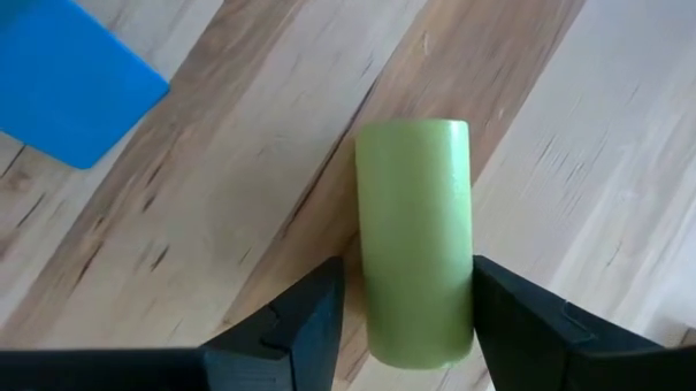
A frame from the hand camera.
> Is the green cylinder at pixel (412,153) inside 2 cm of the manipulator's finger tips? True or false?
false
